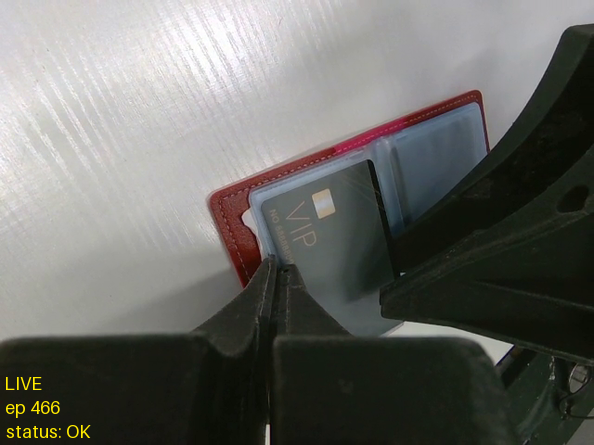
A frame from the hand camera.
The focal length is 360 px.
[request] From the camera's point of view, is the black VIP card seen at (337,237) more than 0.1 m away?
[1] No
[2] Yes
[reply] [2]
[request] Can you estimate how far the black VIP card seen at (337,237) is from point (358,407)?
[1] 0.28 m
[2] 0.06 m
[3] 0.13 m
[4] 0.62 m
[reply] [3]
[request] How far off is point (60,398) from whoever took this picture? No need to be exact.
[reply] 0.03 m
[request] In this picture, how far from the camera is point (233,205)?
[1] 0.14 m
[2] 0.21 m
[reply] [1]
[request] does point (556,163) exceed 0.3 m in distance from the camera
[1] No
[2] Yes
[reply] [1]
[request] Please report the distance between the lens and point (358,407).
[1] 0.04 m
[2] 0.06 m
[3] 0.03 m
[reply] [3]
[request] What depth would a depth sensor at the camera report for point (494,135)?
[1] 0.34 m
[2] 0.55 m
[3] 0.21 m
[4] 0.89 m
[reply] [3]
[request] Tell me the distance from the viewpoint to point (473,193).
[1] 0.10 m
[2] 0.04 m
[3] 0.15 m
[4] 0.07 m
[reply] [3]
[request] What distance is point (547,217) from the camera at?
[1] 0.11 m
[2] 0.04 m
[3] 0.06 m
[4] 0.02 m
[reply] [1]
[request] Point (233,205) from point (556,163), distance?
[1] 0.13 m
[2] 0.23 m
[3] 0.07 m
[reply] [1]
